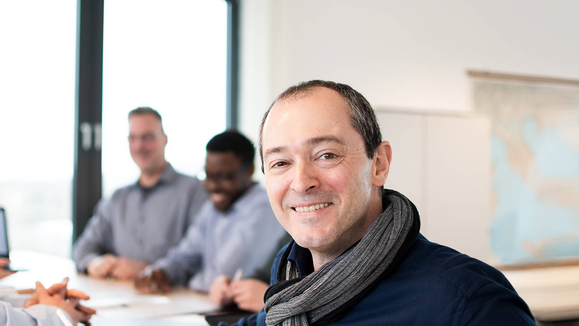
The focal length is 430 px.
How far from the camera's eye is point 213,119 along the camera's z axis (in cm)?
351

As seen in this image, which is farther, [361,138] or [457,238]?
[457,238]

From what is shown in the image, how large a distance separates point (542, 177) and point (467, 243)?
3.89 ft

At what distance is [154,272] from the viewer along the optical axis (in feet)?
6.35

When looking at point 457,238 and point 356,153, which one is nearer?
point 356,153

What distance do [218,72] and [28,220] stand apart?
1.76 meters

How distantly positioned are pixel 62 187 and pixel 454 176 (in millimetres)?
2955

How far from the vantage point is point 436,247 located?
906 millimetres

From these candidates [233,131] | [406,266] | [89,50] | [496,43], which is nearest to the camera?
[406,266]

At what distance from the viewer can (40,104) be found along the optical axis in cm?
297

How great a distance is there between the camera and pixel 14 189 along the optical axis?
9.50 ft

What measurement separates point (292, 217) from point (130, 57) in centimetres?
266

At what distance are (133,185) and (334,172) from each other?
234 centimetres

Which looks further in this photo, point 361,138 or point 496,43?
point 496,43

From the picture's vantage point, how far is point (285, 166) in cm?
98

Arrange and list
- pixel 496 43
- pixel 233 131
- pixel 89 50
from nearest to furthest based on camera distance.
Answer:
1. pixel 233 131
2. pixel 89 50
3. pixel 496 43

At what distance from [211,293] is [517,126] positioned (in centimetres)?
335

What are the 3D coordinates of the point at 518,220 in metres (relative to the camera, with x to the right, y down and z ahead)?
(2.05, 0.52, 3.87)

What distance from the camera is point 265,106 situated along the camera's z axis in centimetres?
317

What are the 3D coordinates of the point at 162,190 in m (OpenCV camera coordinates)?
(-0.85, 0.18, 2.88)

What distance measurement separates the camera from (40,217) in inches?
118

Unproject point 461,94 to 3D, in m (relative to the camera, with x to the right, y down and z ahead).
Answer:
(1.50, -0.60, 3.76)

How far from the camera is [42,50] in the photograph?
297 cm
